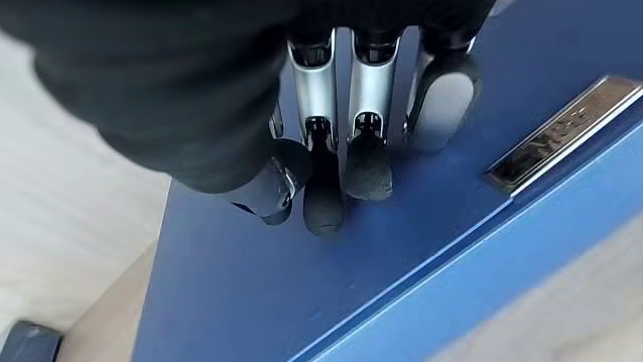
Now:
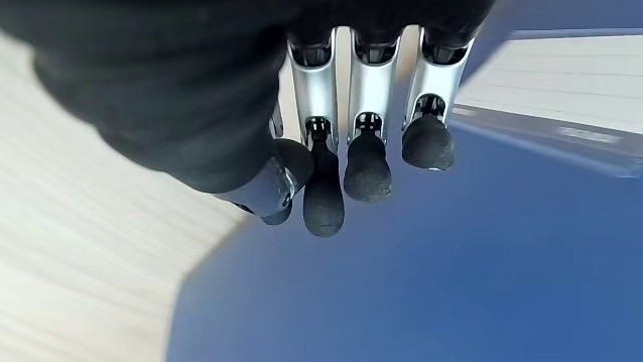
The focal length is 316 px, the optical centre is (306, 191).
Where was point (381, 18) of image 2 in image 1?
on the gripper
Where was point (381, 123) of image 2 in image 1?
on the gripper
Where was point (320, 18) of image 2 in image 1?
on the gripper
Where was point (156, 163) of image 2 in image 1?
on the gripper
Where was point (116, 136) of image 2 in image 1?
on the gripper
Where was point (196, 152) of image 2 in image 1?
on the gripper
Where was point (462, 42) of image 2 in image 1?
on the gripper
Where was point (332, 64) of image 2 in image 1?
on the gripper
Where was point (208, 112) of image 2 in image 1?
on the gripper
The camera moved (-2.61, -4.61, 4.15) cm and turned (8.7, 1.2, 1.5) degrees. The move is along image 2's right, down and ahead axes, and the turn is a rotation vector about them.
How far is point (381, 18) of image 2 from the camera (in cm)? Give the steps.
Match in image 1: it moves with the camera, so can't triangulate
Depth ≈ 7.6 cm
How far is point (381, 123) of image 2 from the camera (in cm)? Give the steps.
Match in image 1: it moves with the camera, so can't triangulate
Depth ≈ 12.6 cm
